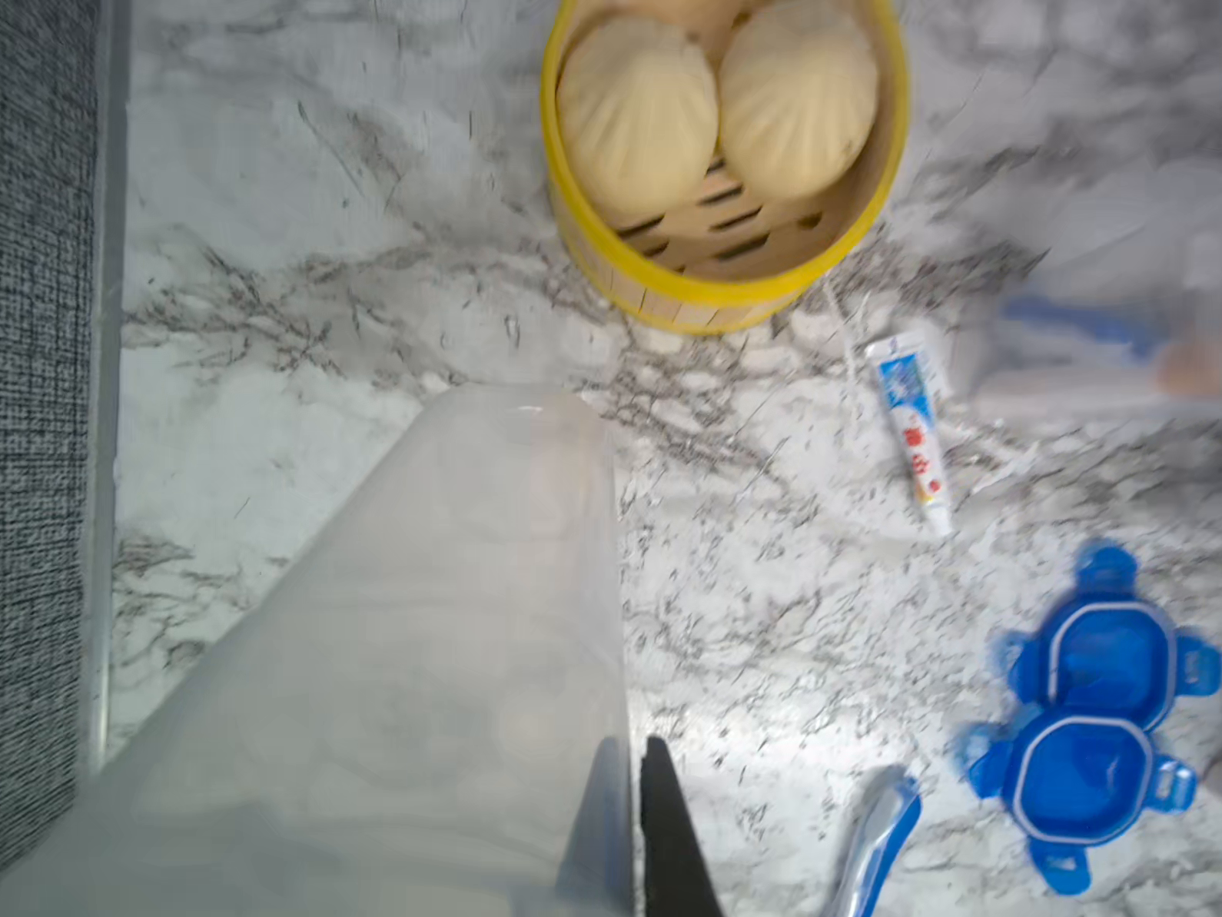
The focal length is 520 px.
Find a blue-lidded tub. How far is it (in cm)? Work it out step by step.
Location: (1108, 661)
Endpoints: (1056, 606), (1161, 721)
Size in the image = √((1161 − 1056)² + (721 − 606)²) = 156 px
Physical size ≈ 8.8 cm
Distance from the camera = focal length × physical size / size in the image = 520 × 8.8 / 156 = 29.3 cm
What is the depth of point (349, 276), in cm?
26.9
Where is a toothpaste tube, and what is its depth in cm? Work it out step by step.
Location: (898, 357)
Endpoints: (890, 337), (947, 498)
Size in the image = √((947 − 890)² + (498 − 337)²) = 171 px
Physical size ≈ 9.1 cm
Distance from the camera = focal length × physical size / size in the image = 520 × 9.1 / 171 = 27.7 cm
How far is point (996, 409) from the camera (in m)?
0.277
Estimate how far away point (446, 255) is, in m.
0.272
